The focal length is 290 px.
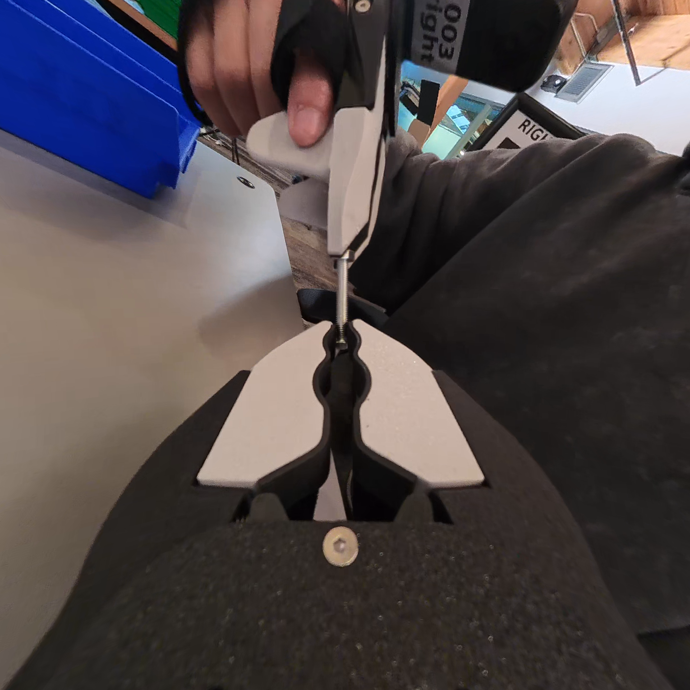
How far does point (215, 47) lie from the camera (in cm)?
14.0

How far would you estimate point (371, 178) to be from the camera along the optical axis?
0.417 ft

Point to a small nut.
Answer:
(340, 343)

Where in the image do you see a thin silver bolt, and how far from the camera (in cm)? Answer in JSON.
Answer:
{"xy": [342, 295], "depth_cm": 13.4}

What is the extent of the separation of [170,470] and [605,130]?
4824mm

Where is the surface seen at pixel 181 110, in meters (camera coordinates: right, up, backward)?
(-0.237, 0.341, -0.420)

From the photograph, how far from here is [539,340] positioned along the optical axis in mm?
262

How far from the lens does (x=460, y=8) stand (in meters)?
0.15

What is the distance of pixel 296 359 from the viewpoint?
99 mm

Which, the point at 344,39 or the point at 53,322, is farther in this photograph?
the point at 53,322

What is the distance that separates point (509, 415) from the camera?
25.6 cm

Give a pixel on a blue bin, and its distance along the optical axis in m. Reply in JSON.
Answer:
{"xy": [93, 112], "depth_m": 0.264}

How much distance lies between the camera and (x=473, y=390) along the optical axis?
0.28 meters

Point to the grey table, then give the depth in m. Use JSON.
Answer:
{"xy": [112, 336], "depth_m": 0.199}

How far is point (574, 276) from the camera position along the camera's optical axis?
0.27 m

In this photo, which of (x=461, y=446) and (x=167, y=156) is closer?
(x=461, y=446)

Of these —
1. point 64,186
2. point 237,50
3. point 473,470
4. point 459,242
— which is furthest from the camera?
point 459,242

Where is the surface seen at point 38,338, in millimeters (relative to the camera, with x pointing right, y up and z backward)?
(-181, 4, -171)

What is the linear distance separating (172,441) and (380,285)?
15.53 inches

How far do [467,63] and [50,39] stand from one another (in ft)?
1.04

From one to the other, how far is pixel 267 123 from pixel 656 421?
311 millimetres
